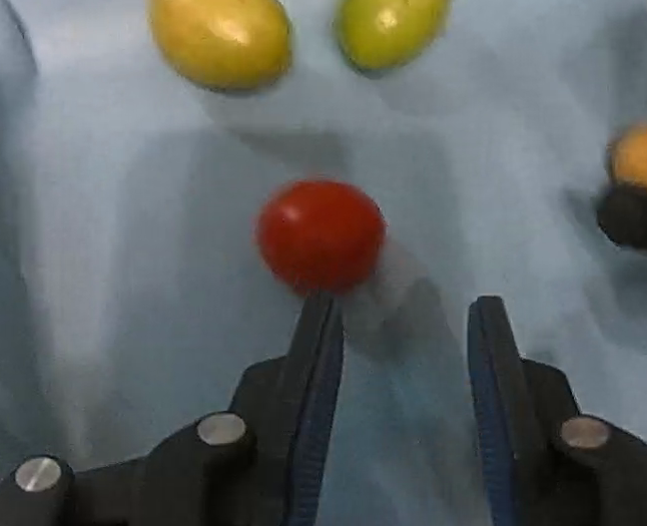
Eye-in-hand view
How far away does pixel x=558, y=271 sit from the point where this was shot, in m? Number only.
0.164
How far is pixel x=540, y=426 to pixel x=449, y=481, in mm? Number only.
64
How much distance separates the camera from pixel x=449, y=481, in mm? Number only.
139
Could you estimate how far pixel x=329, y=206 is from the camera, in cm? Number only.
14.2
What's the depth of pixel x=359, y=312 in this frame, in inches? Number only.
6.1
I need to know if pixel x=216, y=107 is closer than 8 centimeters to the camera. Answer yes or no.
No.
